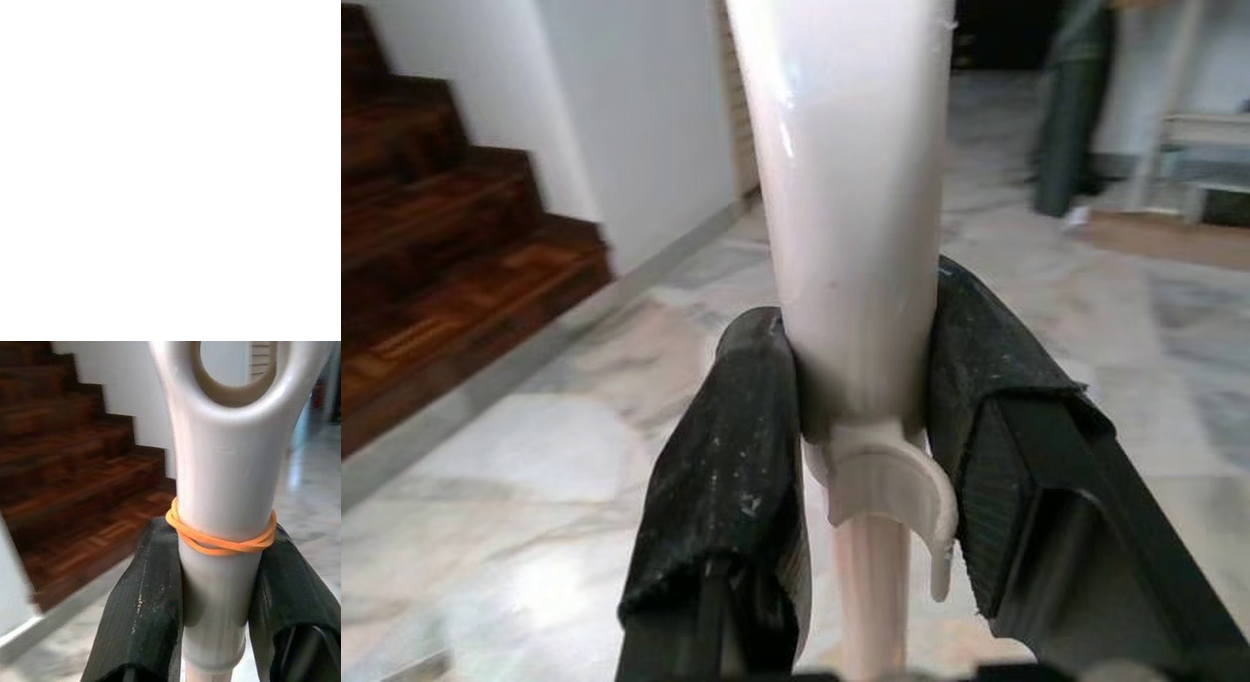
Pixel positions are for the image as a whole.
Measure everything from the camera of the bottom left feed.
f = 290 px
What depth would a depth sensor at the camera report for pixel (36, 668), in centimeters? Roughly is fine.
~95 centimeters
Next: pixel (178, 522) or pixel (24, 629), which is closer to the camera?
Pixel (178, 522)
How far into the scene is pixel (19, 670), counting from the camera, in centimeters? Roughly is fine.
~95 centimeters
